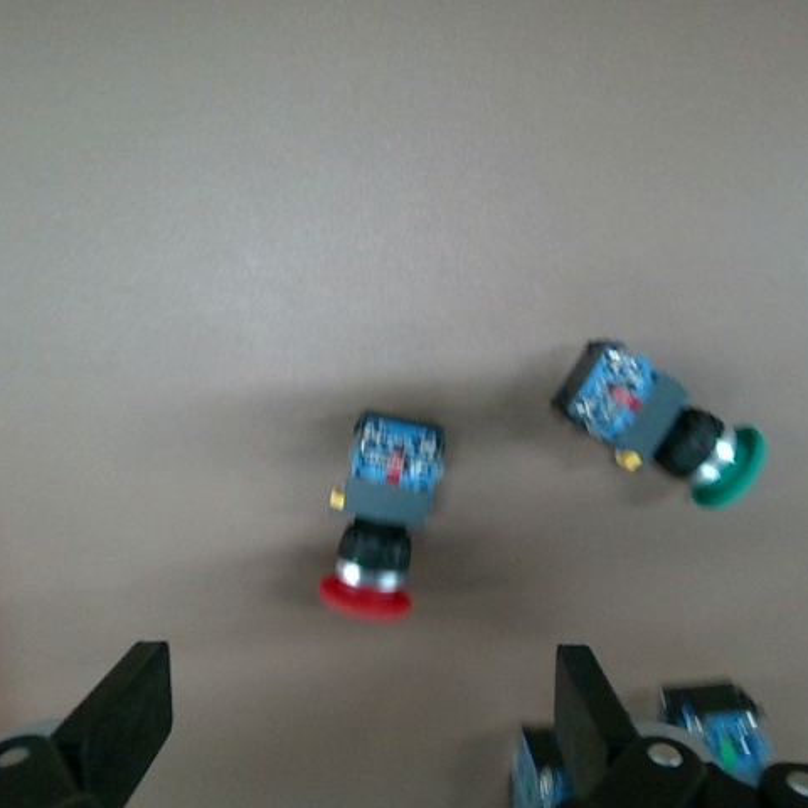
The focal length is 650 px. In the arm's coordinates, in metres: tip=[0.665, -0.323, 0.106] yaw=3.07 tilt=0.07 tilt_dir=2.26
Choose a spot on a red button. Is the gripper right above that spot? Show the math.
Red button: pixel (381, 505)
Spot straight below the gripper: (368, 538)
Gap right in the image ≈ 0.006 m
Gap up in the image ≈ 0.013 m
Image right, in the arm's axes = (cos(yaw), sin(yaw)) = (cos(3.07), sin(3.07)) = (-0.997, 0.072)
Image up, in the arm's axes = (-sin(yaw), cos(yaw)) = (-0.072, -0.997)
Move = gap right · image right + gap up · image up = 0.006 · (-0.997, 0.072) + 0.013 · (-0.072, -0.997) = (-0.007, -0.013) m
New position = tip + move = (0.665, -0.323) + (-0.007, -0.013) = (0.658, -0.336) m
Length of the move = √((-0.007)² + (-0.013)²) = 0.015 m
Lined up (within 0.02 m)? 0.015 < 0.02, so yes
